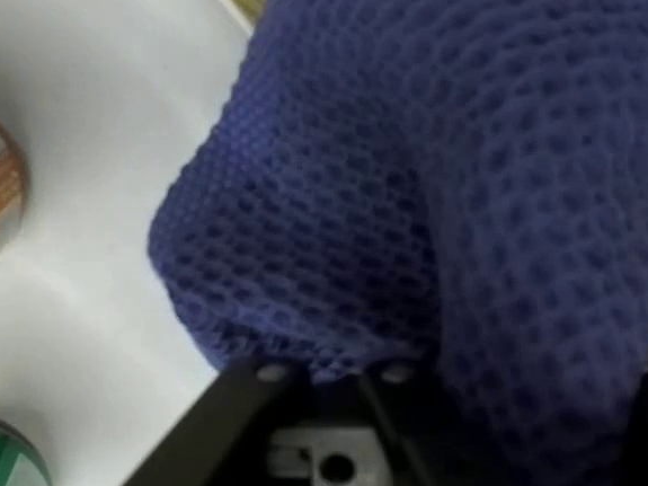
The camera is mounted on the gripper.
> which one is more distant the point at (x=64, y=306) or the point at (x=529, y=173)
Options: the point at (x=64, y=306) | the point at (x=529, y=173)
the point at (x=64, y=306)
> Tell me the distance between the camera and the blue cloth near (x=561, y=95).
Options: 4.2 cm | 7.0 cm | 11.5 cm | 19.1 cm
11.5 cm
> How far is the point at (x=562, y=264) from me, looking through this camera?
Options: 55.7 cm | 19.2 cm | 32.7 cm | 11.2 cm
11.2 cm
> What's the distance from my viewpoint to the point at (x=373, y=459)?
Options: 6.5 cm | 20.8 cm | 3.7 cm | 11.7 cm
11.7 cm
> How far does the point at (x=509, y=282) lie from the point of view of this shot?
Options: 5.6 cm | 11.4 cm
11.4 cm
